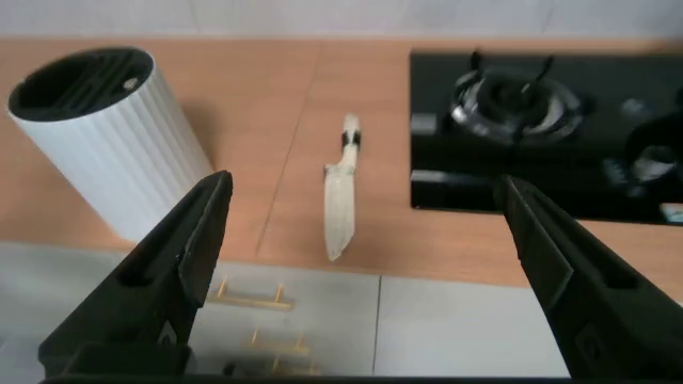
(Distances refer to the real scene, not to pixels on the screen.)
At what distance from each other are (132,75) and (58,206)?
0.30 meters

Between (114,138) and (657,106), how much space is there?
79.7 cm

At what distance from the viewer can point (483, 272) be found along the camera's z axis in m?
0.43

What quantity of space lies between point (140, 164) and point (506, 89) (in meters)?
0.57

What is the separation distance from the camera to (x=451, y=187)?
50.3 centimetres

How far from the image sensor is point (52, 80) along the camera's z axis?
37.8 centimetres

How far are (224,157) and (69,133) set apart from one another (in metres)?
0.25

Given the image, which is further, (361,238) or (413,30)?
(413,30)

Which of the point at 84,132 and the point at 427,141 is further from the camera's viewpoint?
the point at 427,141

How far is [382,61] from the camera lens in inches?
27.69

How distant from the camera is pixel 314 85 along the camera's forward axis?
668 mm

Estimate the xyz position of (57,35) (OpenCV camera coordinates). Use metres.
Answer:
(-0.709, -0.387, 0.868)

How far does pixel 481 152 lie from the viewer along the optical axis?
53.8 cm

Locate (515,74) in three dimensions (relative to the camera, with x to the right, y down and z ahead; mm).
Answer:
(318, -208, 622)

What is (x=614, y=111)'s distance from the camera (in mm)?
575

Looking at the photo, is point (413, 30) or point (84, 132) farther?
point (413, 30)

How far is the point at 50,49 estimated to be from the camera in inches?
32.37

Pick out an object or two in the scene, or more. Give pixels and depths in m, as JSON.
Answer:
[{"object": "knife", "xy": [340, 197], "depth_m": 0.490}, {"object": "holder", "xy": [107, 139], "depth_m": 0.344}]
